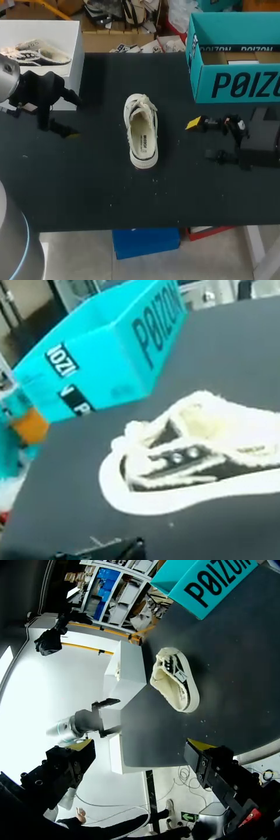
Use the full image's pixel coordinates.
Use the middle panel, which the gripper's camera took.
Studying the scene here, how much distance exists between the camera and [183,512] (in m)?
0.306

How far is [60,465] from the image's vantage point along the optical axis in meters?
0.498

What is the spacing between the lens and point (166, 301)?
2.049 ft

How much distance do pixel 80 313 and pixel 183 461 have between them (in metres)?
0.665

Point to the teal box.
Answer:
[100,348]

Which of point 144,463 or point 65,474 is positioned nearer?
point 144,463

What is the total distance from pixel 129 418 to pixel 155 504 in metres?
0.209

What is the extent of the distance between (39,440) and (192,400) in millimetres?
1648

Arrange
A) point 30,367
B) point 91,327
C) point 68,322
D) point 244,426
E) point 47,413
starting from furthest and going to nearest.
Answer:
point 91,327 > point 68,322 > point 47,413 > point 30,367 > point 244,426

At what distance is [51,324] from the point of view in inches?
134.67

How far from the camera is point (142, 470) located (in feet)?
0.930

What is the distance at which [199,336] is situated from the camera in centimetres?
62.0

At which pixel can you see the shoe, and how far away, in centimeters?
(207, 452), 24.0 centimeters

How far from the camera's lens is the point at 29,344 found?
2.623 meters

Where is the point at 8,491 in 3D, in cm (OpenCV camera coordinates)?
(-85.6, 39.5, 154.3)

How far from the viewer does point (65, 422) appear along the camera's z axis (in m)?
0.600

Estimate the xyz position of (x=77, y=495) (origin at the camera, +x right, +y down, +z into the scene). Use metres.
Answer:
(-0.104, 0.112, 0.417)

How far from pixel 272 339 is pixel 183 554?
0.439 metres

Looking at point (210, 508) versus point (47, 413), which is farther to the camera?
point (47, 413)
